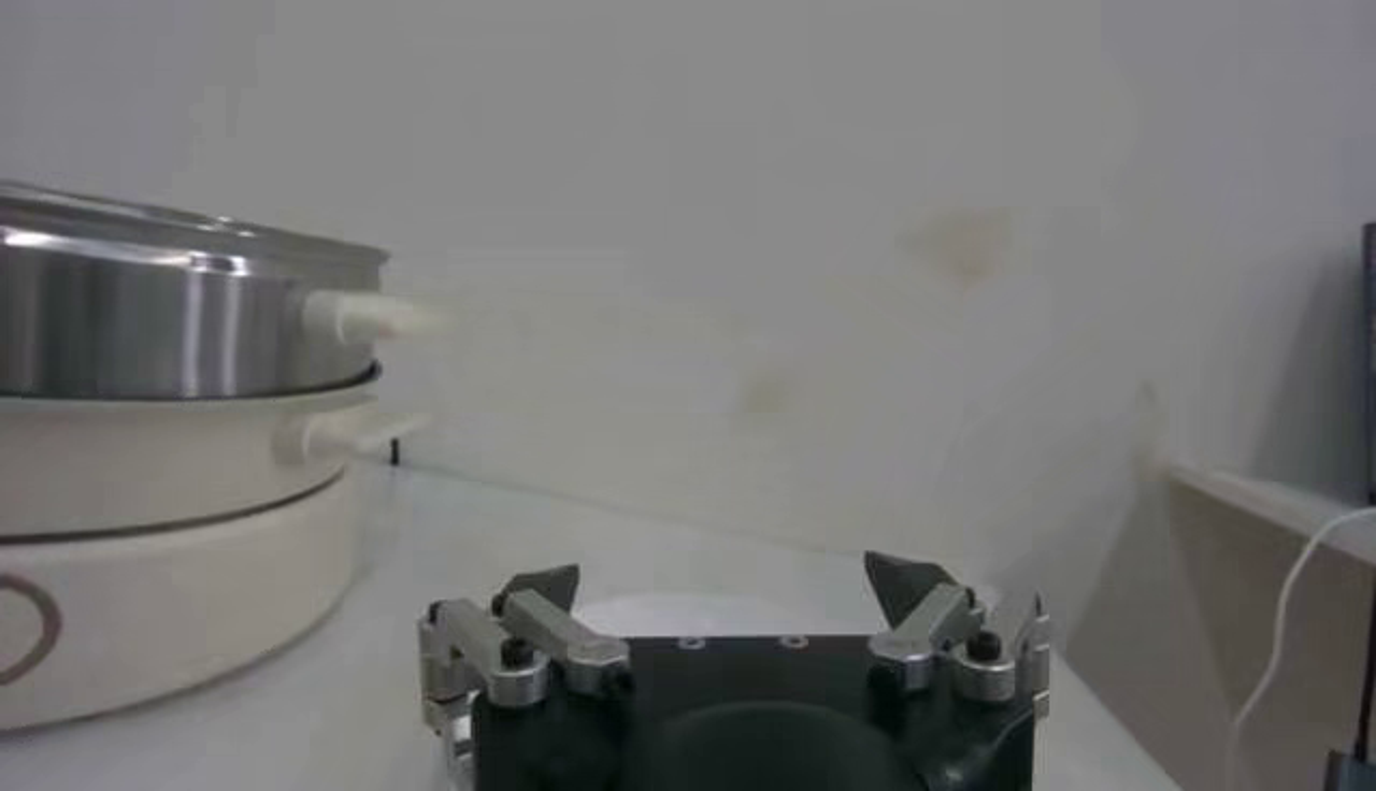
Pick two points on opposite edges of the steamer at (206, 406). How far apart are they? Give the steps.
Real span ~ 21.8 cm
Endpoints: (206, 216), (206, 682)
Apparent span = 682 - 216 = 466 px
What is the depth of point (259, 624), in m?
0.355
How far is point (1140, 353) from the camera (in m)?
0.670
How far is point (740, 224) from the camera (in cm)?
67.0
